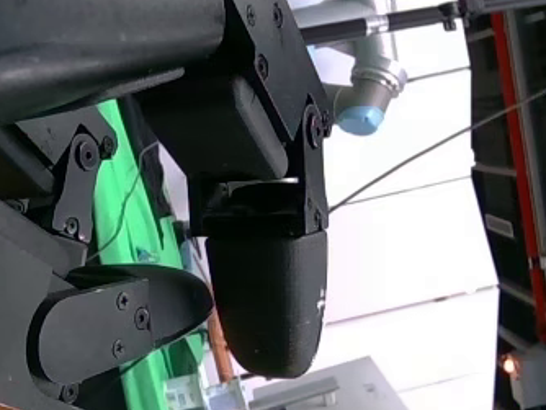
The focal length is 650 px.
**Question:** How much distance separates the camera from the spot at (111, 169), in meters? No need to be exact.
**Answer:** 1.01 m

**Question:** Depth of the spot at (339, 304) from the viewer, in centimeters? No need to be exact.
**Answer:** 220 cm

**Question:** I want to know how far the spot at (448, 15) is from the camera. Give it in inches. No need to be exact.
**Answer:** 39 in

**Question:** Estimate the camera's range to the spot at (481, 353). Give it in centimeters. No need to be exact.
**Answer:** 230 cm

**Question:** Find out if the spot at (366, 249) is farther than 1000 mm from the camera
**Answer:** yes

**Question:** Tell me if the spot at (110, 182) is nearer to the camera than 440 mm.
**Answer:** no

